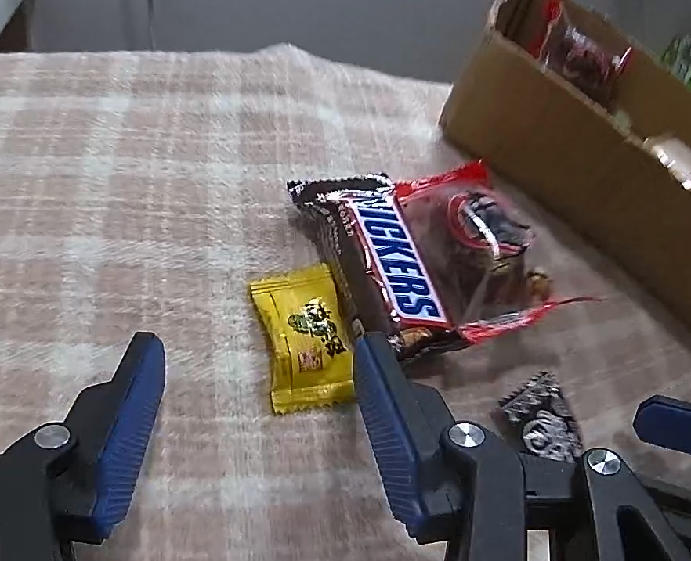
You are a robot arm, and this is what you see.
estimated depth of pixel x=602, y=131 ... 17.4 centimetres
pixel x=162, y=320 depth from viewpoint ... 13.9 centimetres
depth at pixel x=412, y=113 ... 23.4 centimetres
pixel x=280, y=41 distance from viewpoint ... 61.4 centimetres
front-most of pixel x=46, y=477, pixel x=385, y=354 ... pixel x=46, y=477
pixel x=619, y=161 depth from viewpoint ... 17.9 centimetres
